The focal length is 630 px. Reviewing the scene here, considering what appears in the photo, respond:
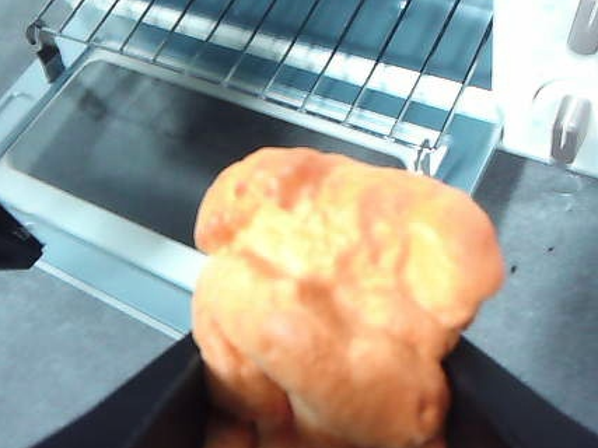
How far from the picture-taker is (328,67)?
1.248 ft

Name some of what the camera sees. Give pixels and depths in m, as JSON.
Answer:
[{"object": "bread", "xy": [336, 259], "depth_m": 0.091}]

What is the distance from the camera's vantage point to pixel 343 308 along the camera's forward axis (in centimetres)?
9.0

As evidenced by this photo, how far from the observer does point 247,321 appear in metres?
0.09

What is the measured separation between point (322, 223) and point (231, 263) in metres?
0.01

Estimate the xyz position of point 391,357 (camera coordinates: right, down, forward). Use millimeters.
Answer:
(13, 19, 89)

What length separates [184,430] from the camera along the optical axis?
10.0 cm

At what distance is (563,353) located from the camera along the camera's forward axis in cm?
30.1

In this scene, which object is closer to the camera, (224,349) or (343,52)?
(224,349)

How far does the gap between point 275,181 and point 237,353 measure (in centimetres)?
2.6

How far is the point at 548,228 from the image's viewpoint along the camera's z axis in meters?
0.33

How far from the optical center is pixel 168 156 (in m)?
0.41

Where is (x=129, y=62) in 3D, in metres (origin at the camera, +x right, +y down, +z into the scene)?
(-0.121, -0.115, 0.449)

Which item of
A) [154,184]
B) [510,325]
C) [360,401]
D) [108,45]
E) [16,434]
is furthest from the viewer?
[108,45]

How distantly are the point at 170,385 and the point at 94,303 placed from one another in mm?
298

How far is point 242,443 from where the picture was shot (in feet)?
0.32

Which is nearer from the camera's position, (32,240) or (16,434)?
(32,240)
